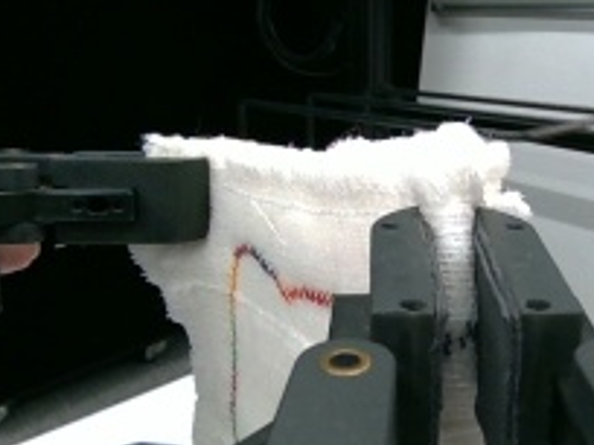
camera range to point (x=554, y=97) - 1.44 m
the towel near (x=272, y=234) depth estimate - 0.16 m
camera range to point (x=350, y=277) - 0.13 m
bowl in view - NO
